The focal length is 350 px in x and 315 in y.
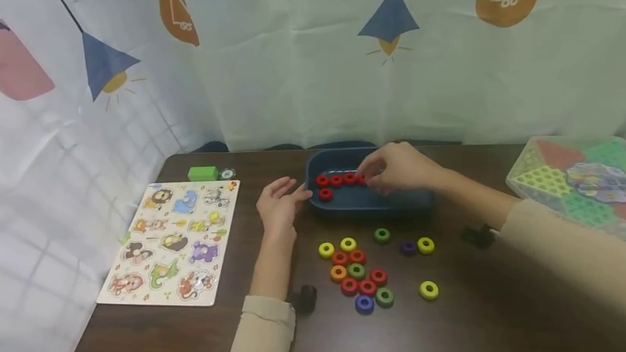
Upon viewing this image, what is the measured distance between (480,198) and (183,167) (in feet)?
2.132

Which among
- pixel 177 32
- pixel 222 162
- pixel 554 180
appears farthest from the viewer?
pixel 222 162

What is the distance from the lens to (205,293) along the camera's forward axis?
2.038ft

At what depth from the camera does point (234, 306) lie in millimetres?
611

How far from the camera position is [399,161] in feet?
1.830

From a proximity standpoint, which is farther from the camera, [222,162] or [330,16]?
[222,162]

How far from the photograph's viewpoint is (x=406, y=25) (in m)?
0.602

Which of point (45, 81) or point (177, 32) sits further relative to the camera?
point (177, 32)

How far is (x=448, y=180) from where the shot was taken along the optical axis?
20.31 inches

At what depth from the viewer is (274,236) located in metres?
0.563

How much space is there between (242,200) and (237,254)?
0.474 feet

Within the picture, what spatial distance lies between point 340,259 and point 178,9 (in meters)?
0.567

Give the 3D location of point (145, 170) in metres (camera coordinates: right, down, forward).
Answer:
(-0.386, -0.015, 0.787)

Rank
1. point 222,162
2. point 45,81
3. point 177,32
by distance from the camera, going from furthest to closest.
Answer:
point 222,162, point 177,32, point 45,81

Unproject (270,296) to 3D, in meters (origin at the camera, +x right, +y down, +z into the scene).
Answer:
(-0.063, 0.196, 0.528)

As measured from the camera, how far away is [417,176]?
0.538 meters

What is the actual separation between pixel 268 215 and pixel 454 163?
0.723 m

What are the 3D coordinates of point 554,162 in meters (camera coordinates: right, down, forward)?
(0.472, -0.032, 0.743)

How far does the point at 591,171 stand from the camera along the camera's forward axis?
27.50 inches

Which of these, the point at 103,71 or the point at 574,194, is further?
the point at 574,194

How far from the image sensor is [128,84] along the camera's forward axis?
2.204ft

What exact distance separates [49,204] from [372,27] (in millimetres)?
614

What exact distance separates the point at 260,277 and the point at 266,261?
0.085 feet
